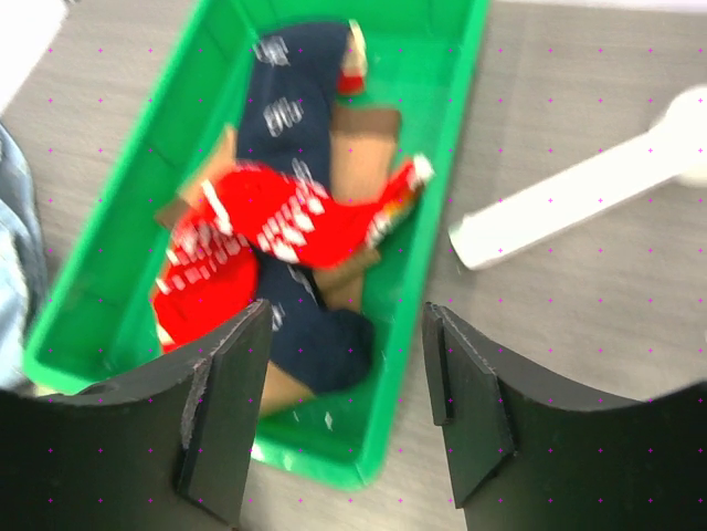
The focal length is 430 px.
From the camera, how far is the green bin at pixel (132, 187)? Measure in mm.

Looks like 331 millimeters.

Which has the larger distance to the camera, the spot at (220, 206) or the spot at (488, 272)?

The spot at (488, 272), by depth.

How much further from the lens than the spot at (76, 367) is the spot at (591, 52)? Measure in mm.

Approximately 46 millimeters.

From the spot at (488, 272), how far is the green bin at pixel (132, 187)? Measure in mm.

That's roughly 274 millimeters.

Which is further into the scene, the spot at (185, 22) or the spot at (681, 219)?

The farther one is the spot at (185, 22).

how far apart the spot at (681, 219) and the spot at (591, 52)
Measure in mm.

I get 157 millimeters.

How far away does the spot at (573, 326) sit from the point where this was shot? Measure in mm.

Estimated at 279 millimeters.

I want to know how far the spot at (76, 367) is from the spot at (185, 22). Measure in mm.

My estimate is 371 millimeters.

